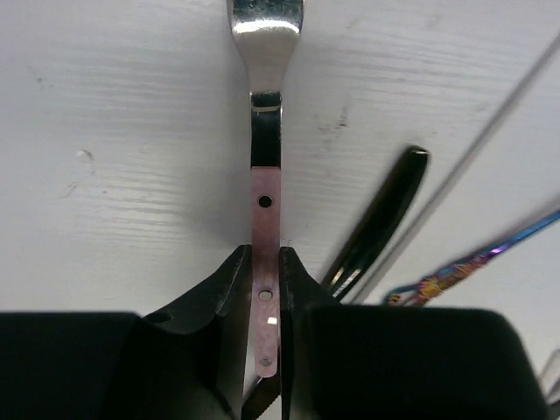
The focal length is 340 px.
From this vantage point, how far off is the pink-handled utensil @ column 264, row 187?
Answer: 0.13 m
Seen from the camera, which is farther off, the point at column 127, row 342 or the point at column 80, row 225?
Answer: The point at column 80, row 225
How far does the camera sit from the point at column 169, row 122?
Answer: 0.12 m
